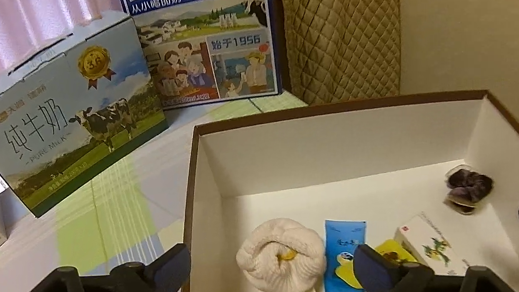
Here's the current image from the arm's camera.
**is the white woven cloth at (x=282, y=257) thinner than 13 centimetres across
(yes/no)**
Yes

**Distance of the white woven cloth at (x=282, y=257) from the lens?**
Around 25.5 centimetres

